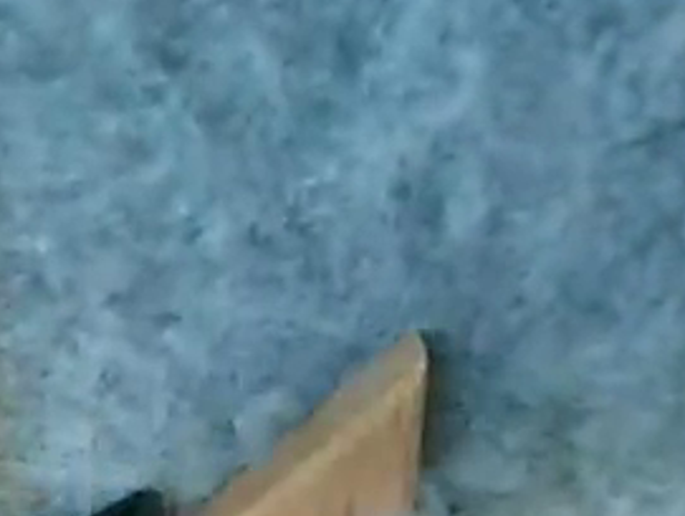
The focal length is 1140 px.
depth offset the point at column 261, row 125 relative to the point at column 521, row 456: -2.0 cm
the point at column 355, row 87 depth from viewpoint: 9.7 cm
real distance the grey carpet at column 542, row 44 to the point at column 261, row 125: 2.4 cm
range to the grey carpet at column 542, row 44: 9.7 cm
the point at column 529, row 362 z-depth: 11.2 cm
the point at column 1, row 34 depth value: 9.0 cm
